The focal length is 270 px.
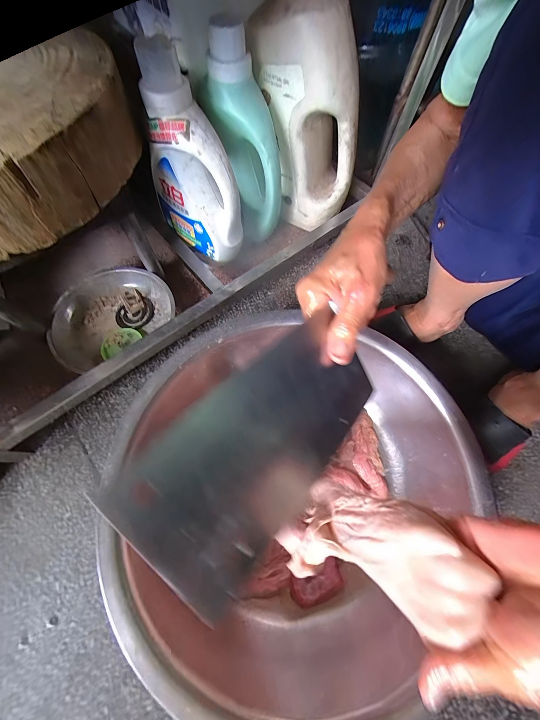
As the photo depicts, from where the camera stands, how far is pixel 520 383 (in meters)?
0.36

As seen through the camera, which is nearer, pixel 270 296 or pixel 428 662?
pixel 428 662

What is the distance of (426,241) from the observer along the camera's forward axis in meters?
0.59

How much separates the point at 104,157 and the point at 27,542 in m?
0.52

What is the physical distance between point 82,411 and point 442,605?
0.51 m

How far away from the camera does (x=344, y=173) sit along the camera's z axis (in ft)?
1.66

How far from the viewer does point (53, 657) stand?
33.1 centimetres

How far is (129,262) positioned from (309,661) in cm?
70.4

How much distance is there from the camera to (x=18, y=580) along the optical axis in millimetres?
360

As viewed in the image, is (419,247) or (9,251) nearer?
(9,251)

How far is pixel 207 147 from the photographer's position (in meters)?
0.35

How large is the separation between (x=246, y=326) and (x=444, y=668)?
1.128ft

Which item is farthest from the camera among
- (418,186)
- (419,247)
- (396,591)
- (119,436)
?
(419,247)

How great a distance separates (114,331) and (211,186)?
302mm

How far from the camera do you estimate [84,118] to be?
0.28 m

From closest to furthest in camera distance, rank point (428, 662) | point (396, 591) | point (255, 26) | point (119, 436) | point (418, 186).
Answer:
point (428, 662), point (396, 591), point (418, 186), point (119, 436), point (255, 26)

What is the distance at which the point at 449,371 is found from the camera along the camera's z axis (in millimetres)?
508

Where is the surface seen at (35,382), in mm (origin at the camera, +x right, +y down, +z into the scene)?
(-405, 39, 466)

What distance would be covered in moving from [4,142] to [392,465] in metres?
0.60

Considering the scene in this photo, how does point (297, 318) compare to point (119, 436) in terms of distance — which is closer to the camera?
point (119, 436)

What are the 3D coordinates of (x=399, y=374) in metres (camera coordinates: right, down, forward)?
(0.182, 0.021, 0.379)

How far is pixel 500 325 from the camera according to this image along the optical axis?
15.05 inches

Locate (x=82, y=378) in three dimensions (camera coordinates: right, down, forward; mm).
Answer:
(-272, 26, 391)
